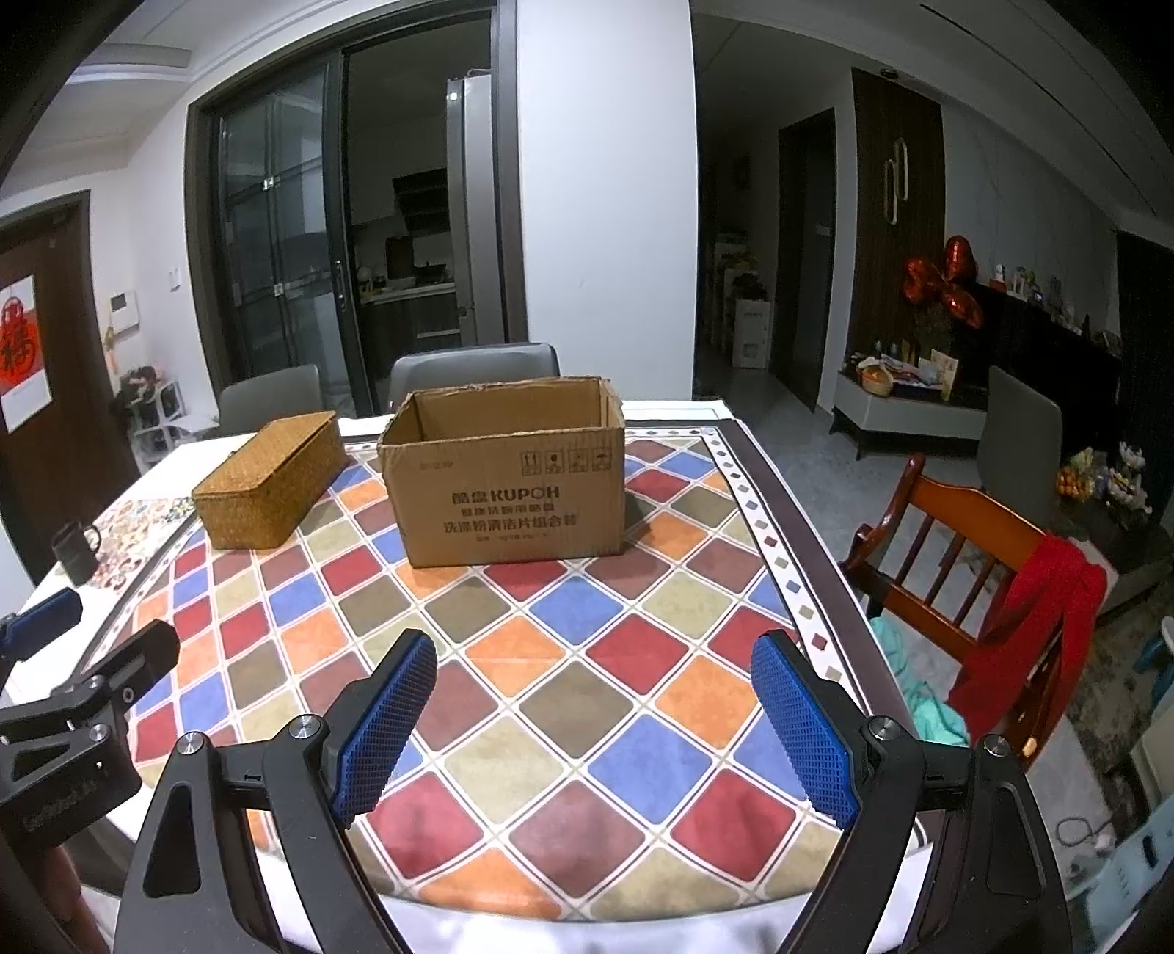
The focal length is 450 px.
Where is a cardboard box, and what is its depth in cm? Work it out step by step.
Location: (491, 472)
Endpoints: (384, 479), (623, 464)
Apparent size = √((623 − 384)² + (479 − 464)²) = 239 px
Real size ≈ 22.5 cm
Distance from the camera = focal length × real size ÷ apparent size = 450 × 22.5 ÷ 239 = 42.4 cm
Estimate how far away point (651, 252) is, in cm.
134.3
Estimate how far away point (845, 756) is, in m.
0.063
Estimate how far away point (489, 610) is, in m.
0.413
